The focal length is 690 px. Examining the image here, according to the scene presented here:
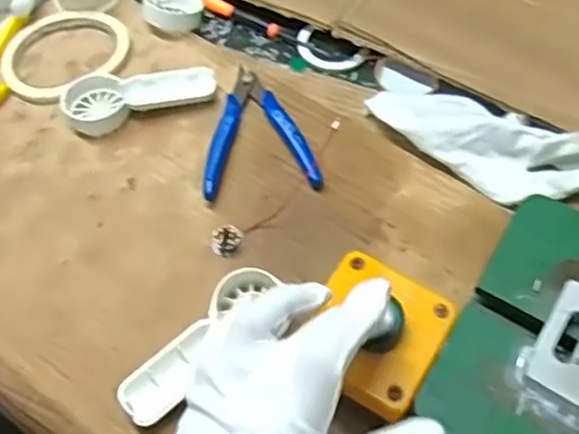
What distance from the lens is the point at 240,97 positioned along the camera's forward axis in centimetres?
51.2

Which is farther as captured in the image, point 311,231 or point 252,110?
point 252,110

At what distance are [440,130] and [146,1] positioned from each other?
0.261m

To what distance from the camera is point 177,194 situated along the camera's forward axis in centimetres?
47.9

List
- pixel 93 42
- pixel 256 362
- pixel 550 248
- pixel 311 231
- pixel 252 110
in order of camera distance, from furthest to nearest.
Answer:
pixel 93 42
pixel 252 110
pixel 311 231
pixel 550 248
pixel 256 362

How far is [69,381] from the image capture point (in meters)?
0.415

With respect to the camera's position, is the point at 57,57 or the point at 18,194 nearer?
the point at 18,194

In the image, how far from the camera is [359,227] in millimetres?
458

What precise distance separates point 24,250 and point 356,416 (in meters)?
0.251

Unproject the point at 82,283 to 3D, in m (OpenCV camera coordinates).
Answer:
(-0.134, 0.043, 0.448)

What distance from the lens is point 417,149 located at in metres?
0.473

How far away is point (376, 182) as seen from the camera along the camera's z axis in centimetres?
47.3

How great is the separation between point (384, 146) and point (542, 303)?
167 mm

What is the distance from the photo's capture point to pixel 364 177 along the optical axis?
47.4 centimetres

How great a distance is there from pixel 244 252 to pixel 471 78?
21.5 cm

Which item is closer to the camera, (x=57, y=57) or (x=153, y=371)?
(x=153, y=371)

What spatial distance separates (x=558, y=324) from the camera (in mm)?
350

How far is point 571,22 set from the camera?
1.779 feet

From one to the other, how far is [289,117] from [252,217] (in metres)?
0.082

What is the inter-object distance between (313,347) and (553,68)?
0.331 metres

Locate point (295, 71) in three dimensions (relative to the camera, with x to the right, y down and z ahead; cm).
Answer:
(0.5, -11.5, 53.5)

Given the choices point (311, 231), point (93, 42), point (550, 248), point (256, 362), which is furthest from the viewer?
point (93, 42)

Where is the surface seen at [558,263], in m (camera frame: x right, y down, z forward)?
(0.148, 0.025, 0.382)
